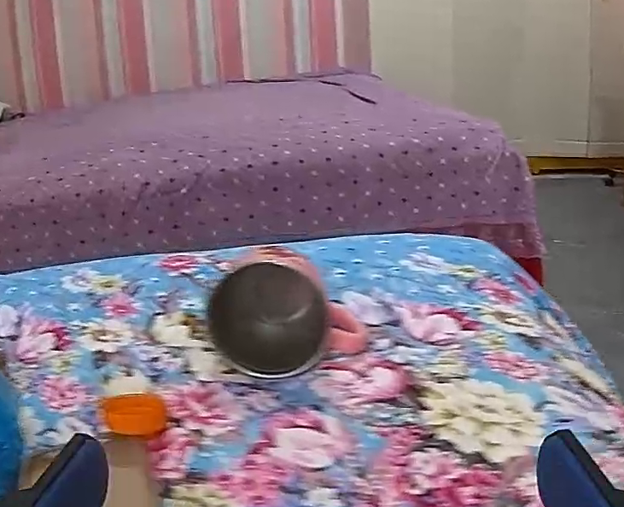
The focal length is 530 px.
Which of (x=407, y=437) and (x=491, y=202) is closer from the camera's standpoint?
(x=407, y=437)

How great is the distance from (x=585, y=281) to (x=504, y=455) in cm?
144.8

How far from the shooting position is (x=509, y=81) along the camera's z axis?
2389 millimetres

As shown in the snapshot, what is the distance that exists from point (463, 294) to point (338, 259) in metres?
0.113

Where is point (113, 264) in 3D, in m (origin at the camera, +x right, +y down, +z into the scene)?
(-0.183, 0.008, 0.462)

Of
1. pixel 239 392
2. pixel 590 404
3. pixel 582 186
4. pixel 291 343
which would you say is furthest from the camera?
pixel 582 186

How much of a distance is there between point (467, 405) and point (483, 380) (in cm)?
2.4

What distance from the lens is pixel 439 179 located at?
1.034m

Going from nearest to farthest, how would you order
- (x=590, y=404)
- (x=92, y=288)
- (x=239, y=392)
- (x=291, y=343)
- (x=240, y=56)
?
(x=590, y=404) < (x=239, y=392) < (x=291, y=343) < (x=92, y=288) < (x=240, y=56)

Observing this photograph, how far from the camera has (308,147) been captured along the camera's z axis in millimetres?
1025

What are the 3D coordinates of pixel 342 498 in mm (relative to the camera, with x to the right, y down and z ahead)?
(15, 119, 238)

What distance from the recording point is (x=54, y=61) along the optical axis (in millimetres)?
2620

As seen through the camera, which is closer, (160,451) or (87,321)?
(160,451)

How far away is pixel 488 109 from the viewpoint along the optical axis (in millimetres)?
2434

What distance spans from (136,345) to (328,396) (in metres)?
0.151

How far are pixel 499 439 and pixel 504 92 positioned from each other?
2.478 m

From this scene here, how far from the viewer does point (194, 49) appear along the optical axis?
2729mm

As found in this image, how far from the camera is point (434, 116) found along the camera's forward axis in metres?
1.186

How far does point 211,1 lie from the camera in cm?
263.6

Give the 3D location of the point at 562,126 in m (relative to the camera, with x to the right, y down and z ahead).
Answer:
(1.306, -0.683, 2.495)

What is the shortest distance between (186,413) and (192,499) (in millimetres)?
68

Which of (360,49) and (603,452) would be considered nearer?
(603,452)

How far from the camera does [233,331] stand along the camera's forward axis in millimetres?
339
